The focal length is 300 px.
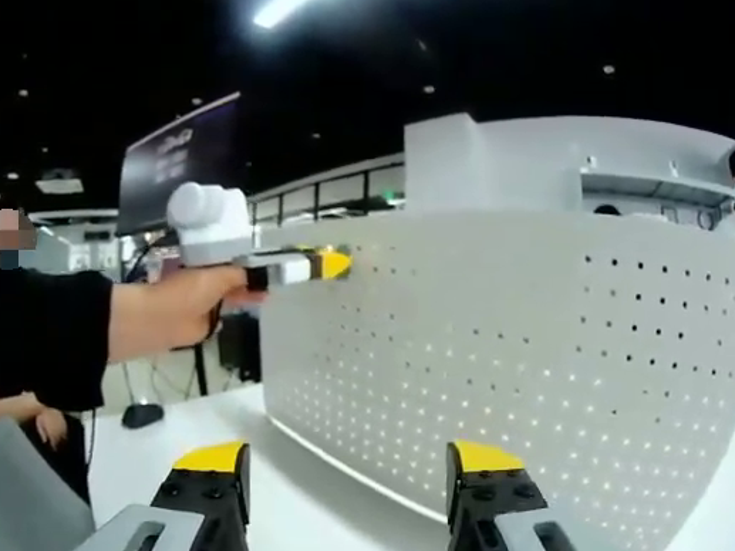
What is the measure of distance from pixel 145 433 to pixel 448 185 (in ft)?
9.292

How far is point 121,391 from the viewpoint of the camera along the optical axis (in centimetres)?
190.5

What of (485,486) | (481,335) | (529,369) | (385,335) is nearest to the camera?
(485,486)

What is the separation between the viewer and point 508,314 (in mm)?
254

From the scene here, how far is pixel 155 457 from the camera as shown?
331mm

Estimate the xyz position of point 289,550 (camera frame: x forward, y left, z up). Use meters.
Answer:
(0.221, 0.082, -0.304)

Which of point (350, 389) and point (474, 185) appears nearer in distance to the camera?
point (350, 389)

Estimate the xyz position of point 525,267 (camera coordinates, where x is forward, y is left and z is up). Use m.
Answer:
(0.243, -0.141, 0.010)

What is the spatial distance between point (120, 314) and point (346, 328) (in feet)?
0.884

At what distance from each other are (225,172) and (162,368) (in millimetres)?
2843

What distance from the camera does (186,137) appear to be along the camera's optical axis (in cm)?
68.1

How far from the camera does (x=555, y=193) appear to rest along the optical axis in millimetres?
2175

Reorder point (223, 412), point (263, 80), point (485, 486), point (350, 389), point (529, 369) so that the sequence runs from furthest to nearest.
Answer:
1. point (263, 80)
2. point (223, 412)
3. point (350, 389)
4. point (529, 369)
5. point (485, 486)

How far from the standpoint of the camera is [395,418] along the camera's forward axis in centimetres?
33.3

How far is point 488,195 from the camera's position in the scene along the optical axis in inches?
101.49

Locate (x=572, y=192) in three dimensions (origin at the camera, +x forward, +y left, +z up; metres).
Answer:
(2.066, -1.744, 0.747)

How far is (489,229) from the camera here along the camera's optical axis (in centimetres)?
26.5

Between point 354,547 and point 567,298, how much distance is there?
34.3cm

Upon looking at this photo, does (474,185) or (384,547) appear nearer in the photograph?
(384,547)

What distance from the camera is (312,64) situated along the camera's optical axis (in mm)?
2102

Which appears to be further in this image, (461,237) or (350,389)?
(350,389)

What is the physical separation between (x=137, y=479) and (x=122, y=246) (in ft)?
17.061

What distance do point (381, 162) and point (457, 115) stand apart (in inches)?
58.32
